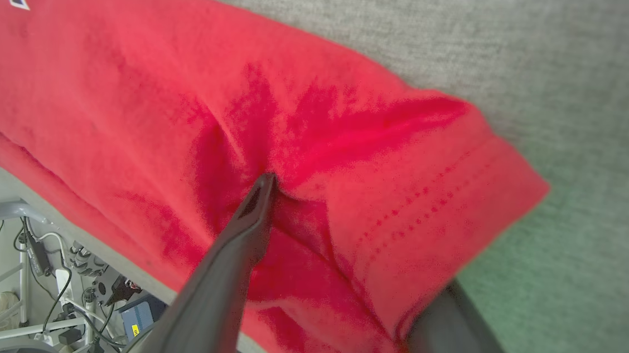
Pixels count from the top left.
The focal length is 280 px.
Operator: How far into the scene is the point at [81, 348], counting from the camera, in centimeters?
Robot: Roughly 83.0 cm.
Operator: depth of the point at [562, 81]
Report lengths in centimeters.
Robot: Roughly 5.8 cm.
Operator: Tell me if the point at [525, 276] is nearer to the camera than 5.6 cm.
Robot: No.
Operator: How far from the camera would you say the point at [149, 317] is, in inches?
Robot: Roughly 18.7 in.
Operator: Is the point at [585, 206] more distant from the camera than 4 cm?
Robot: Yes.
